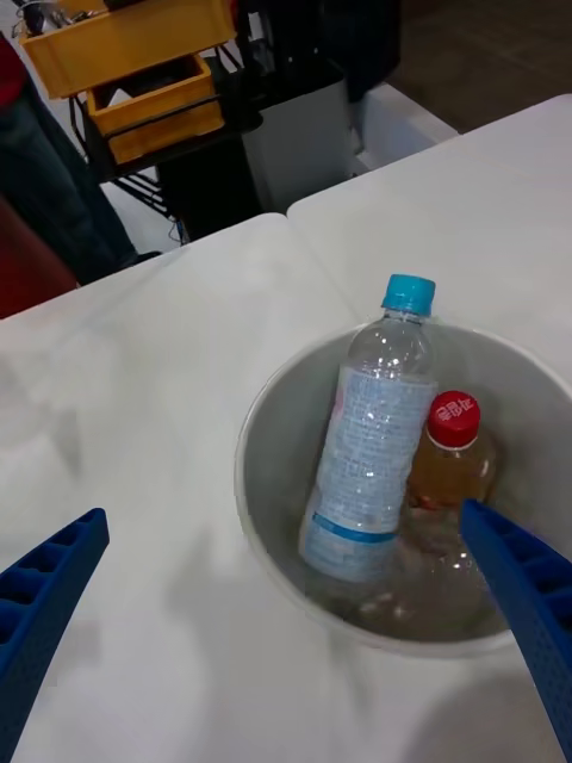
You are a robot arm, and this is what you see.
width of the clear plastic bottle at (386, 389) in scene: 0.058 m
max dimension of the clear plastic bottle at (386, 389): 0.191 m
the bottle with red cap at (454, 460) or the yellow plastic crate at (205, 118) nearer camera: the bottle with red cap
